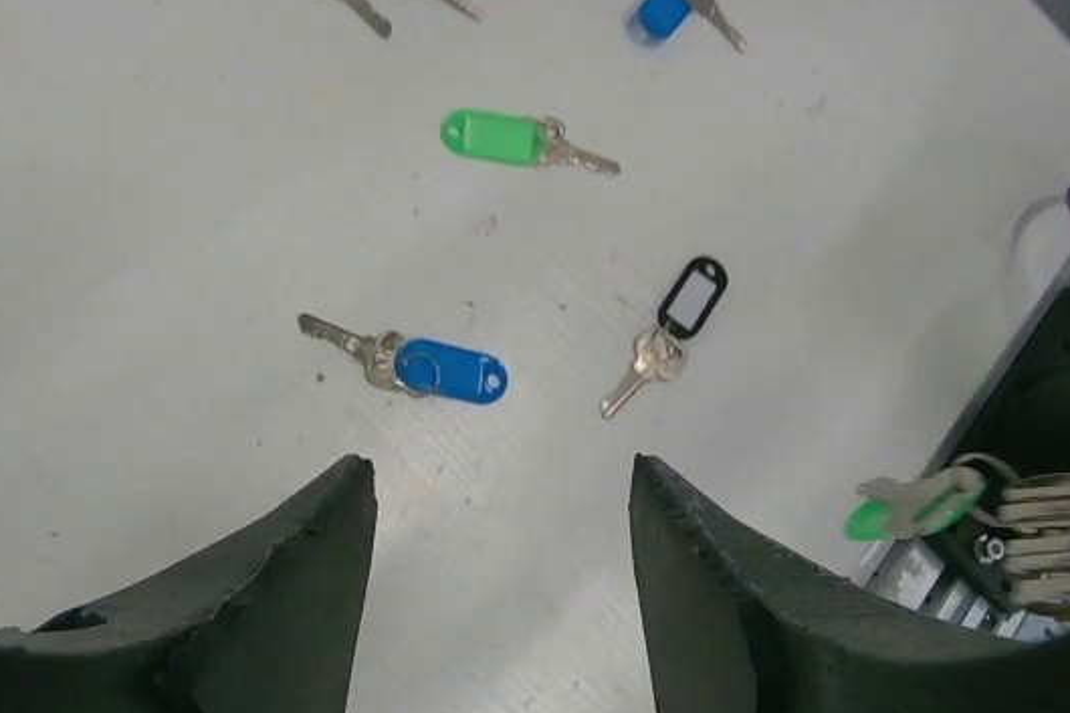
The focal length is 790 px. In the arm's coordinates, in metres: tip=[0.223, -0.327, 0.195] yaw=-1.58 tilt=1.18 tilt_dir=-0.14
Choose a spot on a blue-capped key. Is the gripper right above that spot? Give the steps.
Blue-capped key: pixel (431, 366)
Spot straight below the gripper: (373, 538)
Gap right in the image ~ 0.018 m
Gap up in the image ~ 0.070 m
Image right, in the arm's axes = (cos(yaw), sin(yaw)) = (cos(-1.58), sin(-1.58)) = (-0.009, -1.000)
Image up, in the arm's axes = (-sin(yaw), cos(yaw)) = (1.000, -0.009)
Move = gap right * image right + gap up * image up = 0.018 * (-0.009, -1.000) + 0.070 * (1.000, -0.009) = (0.070, -0.019) m
Goal = tip + move = (0.223, -0.327) + (0.070, -0.019) = (0.293, -0.346) m
Distance to move = sqrt(0.070**2 + (-0.019)**2) = 0.073 m
Lined up (within 0.02 m)? 0.073 >= 0.02, so no
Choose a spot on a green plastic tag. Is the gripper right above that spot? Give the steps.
Green plastic tag: pixel (479, 134)
Spot straight below the gripper: (373, 538)
Gap right in the image ~ 0.036 m
Gap up in the image ~ 0.183 m
Image right, in the arm's axes = (cos(yaw), sin(yaw)) = (cos(-1.58), sin(-1.58)) = (-0.009, -1.000)
Image up, in the arm's axes = (-sin(yaw), cos(yaw)) = (1.000, -0.009)
Move = gap right * image right + gap up * image up = 0.036 * (-0.009, -1.000) + 0.183 * (1.000, -0.009) = (0.183, -0.038) m
Goal = tip + move = (0.223, -0.327) + (0.183, -0.038) = (0.406, -0.365) m
Distance to move = sqrt(0.183**2 + (-0.038)**2) = 0.187 m
Lined up (within 0.02 m)? 0.187 >= 0.02, so no
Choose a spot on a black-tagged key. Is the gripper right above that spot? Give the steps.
Black-tagged key: pixel (695, 293)
Spot straight below the gripper: (373, 538)
Gap right in the image ~ 0.147 m
Gap up in the image ~ 0.119 m
Image right, in the arm's axes = (cos(yaw), sin(yaw)) = (cos(-1.58), sin(-1.58)) = (-0.009, -1.000)
Image up, in the arm's axes = (-sin(yaw), cos(yaw)) = (1.000, -0.009)
Move = gap right * image right + gap up * image up = 0.147 * (-0.009, -1.000) + 0.119 * (1.000, -0.009) = (0.118, -0.148) m
Goal = tip + move = (0.223, -0.327) + (0.118, -0.148) = (0.341, -0.475) m
Distance to move = sqrt(0.118**2 + (-0.148)**2) = 0.189 m
Lined up (within 0.02 m)? 0.189 >= 0.02, so no
